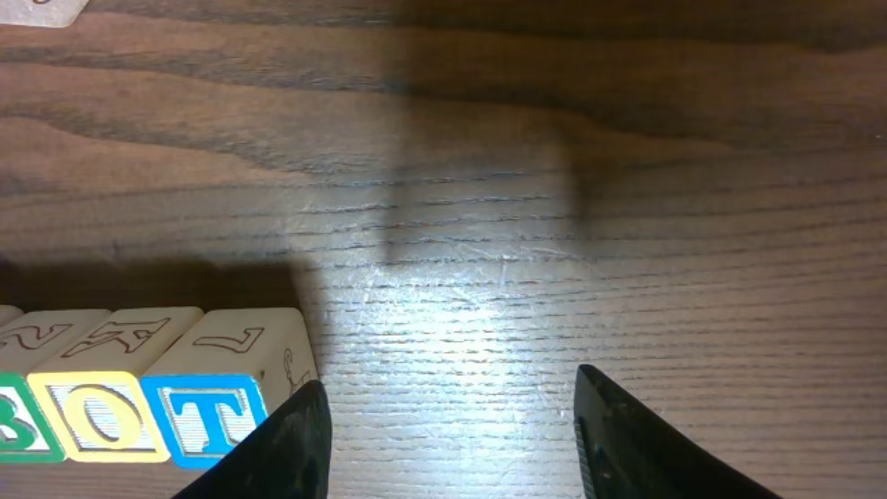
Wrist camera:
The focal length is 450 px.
1. From the camera's view, which way would the yellow-faced wooden cube at x=85, y=381 have to be slid to move it away from the gripper, left or right?
Left
2. If the camera pans right, will the yellow-faced wooden cube at x=85, y=381 drift toward the middle of the frame?
No
